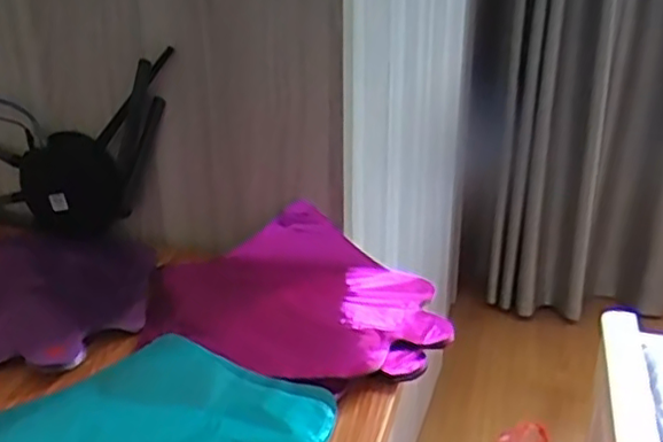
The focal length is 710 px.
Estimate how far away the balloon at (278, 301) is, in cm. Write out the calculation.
Edge pixels: (160, 268), (450, 341)
Real size: about 25.5 cm
Apparent size = sqrt((450 - 160)^2 + (341 - 268)^2) = 299 px
Depth = focal length * real size / apparent size = 710 * 25.5 / 299 = 60.6 cm
